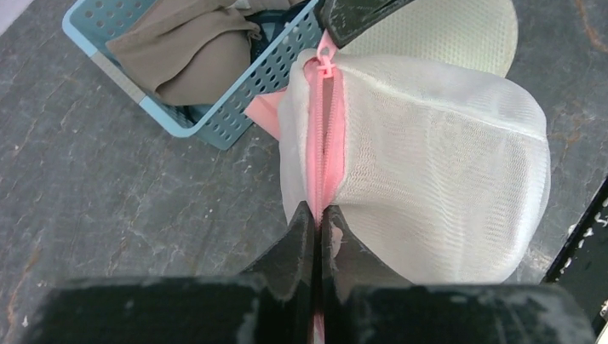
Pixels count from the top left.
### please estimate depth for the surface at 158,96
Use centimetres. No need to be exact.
It's 36 centimetres away.

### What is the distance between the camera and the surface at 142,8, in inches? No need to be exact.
Somewhere near 17 inches.

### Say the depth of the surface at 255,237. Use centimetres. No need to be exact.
Roughly 37 centimetres.

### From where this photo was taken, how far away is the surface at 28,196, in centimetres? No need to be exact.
Close to 44 centimetres.

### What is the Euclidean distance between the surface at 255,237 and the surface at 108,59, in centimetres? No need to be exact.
About 22 centimetres, straight-line.

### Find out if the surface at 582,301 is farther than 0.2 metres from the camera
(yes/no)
Yes

